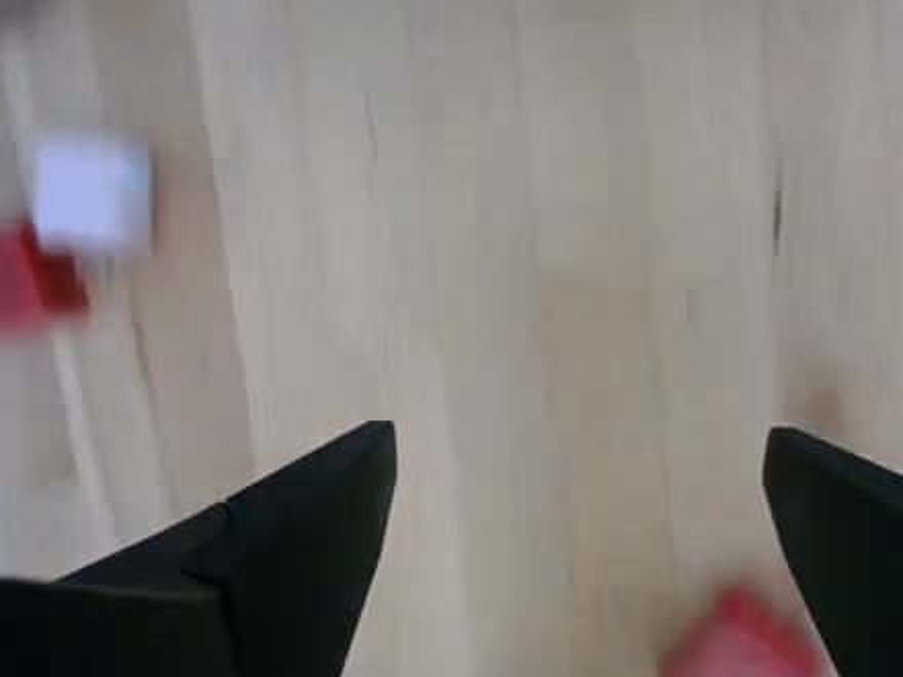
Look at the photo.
<question>Which side of the white plug-in charger block at pixel 91,165 is its near side to the gripper, left or right, as the camera sees it?</question>
<answer>right</answer>
<question>If this photo were cropped to just its left half, would most of the white plug-in charger block at pixel 91,165 survive the crop?</question>
<answer>yes</answer>
